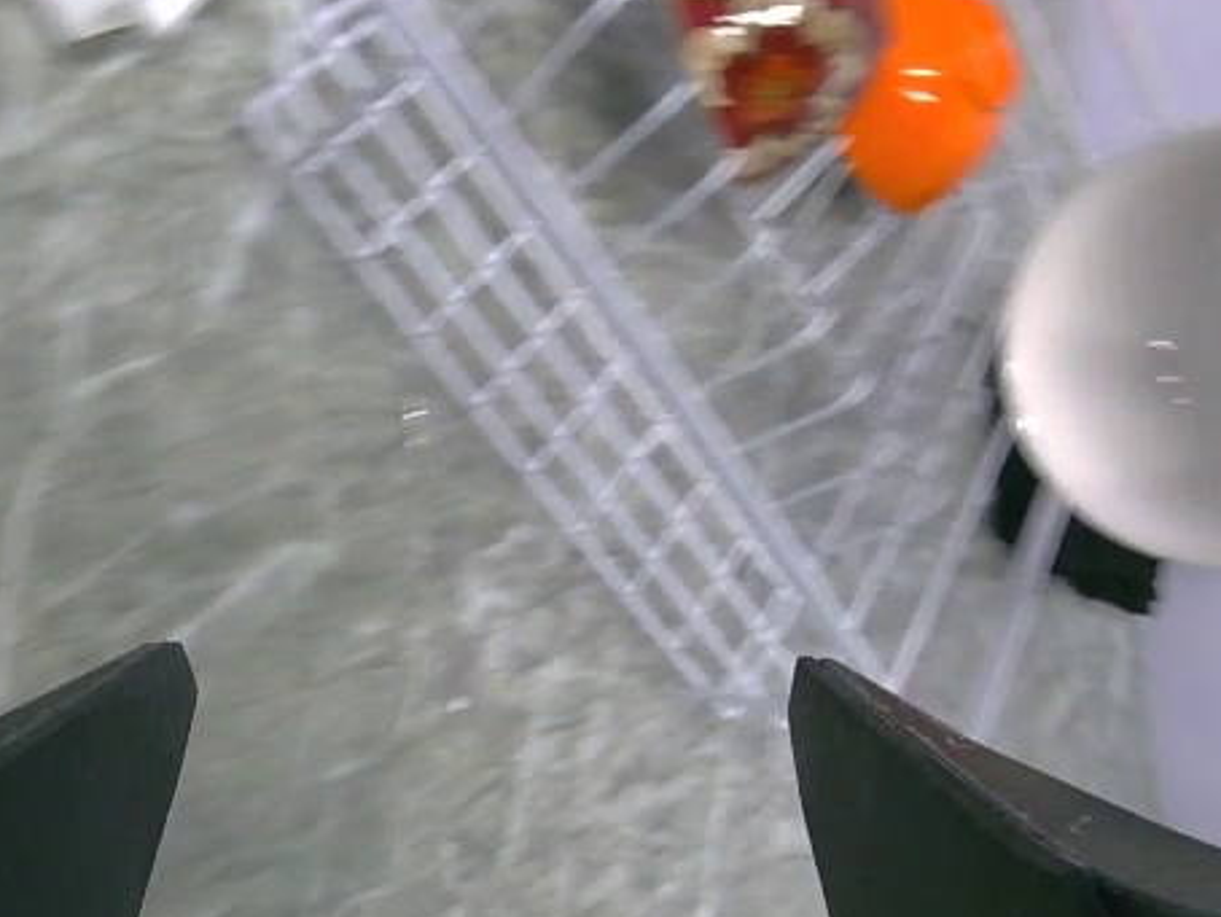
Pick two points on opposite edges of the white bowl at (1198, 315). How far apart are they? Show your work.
Real size ≈ 11.4 cm
Opposite edges: (1196, 133), (1196, 563)
Size in pixels = 563 - 133 = 430 px
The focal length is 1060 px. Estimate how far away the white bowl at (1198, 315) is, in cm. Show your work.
Distance from the camera = focal length * real size / size in pixels = 1060 * 11.4 / 430 = 28.1 cm
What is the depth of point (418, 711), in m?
0.348
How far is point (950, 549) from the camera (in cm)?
57.5
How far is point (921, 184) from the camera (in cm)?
50.0
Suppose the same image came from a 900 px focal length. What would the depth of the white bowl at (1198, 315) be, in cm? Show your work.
Distance from the camera = focal length * real size / size in pixels = 900 * 11.4 / 430 = 23.9 cm
